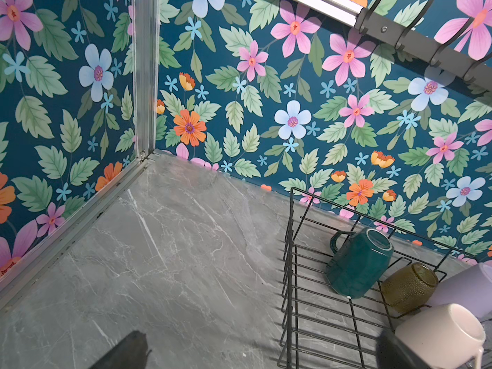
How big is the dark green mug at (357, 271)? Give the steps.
Actual span ≈ 12.8 cm
Edges: (353, 298), (364, 228)
Span in the image = sqrt((364 - 353)^2 + (298 - 228)^2) = 71 px
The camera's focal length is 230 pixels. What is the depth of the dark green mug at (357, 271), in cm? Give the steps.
Depth = focal length * actual span / span in the image = 230 * 12.8 / 71 = 41.5 cm
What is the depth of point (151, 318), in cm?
33.0
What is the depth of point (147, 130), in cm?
61.1
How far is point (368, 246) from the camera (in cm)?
38.6
